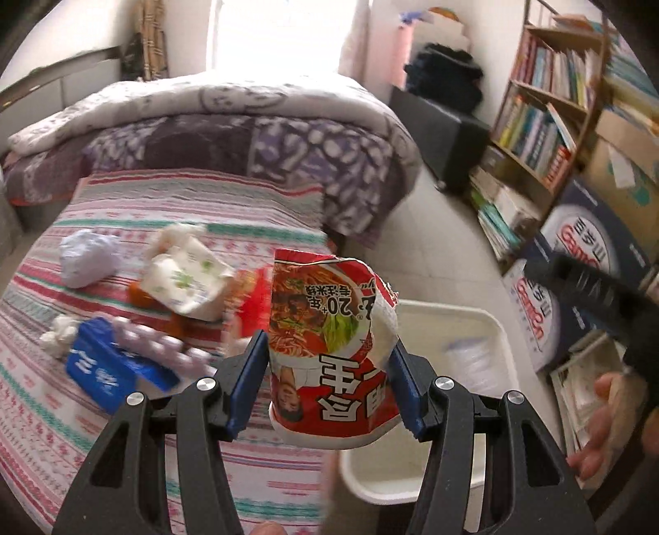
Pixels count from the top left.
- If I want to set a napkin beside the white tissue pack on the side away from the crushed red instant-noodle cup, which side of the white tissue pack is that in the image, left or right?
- Left.
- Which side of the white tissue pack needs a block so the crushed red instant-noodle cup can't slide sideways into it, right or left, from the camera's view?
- Right.
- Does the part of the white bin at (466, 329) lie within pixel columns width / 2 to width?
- Yes.
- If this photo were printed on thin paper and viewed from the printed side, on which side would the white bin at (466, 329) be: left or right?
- Right.
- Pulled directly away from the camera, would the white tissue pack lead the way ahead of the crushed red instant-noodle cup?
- Yes.
